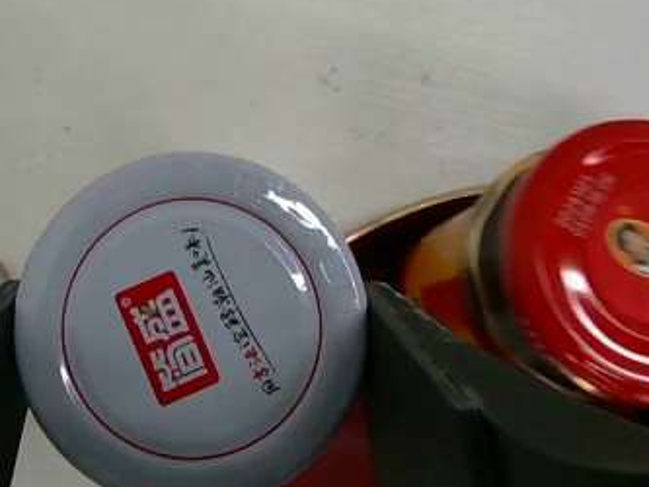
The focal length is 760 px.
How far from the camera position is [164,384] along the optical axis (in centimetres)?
12.6

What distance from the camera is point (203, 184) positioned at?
0.130 metres

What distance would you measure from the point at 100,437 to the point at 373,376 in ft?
0.157

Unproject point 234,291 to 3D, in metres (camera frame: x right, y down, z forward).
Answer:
(-0.015, 0.008, 0.129)

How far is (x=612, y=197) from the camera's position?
181 millimetres

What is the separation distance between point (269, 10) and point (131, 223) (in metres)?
0.217

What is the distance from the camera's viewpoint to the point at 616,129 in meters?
0.186

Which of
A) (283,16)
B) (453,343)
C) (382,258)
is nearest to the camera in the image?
(453,343)

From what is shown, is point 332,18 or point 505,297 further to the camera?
point 332,18

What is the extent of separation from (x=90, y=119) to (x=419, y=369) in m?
0.231

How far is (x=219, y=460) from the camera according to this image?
12.7cm

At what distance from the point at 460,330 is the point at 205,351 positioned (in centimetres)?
10.8

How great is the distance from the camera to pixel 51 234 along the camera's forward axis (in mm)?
127

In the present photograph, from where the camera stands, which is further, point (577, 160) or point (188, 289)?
point (577, 160)

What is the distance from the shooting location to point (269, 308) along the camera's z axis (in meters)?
0.130

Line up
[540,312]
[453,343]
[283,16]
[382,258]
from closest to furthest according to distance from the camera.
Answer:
[453,343] → [540,312] → [382,258] → [283,16]

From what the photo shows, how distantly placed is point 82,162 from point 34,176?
0.020m

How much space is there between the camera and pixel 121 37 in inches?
12.02

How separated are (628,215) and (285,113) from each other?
0.165 meters

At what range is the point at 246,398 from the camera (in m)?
0.128

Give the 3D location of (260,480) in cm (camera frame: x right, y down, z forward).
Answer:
(-1.1, 4.0, 12.9)

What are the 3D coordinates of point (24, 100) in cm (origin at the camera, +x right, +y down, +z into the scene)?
(-12.1, -5.8, 29.2)
